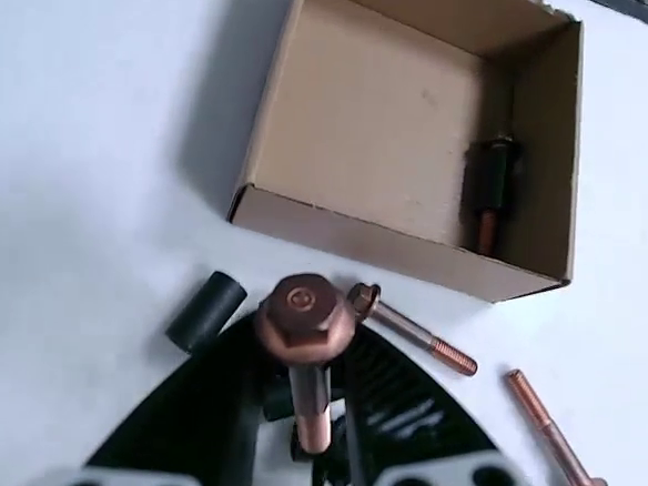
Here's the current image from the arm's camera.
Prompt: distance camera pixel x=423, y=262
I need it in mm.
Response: About 255 millimeters.

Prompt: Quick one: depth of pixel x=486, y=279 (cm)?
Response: Estimated at 25.7 centimeters.

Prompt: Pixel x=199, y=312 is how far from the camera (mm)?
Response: About 228 millimeters from the camera.

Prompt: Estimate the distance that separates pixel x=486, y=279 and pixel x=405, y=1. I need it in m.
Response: Roughly 0.168 meters.

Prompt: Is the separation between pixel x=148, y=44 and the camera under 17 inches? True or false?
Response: true

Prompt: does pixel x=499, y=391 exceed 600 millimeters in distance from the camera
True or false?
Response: false

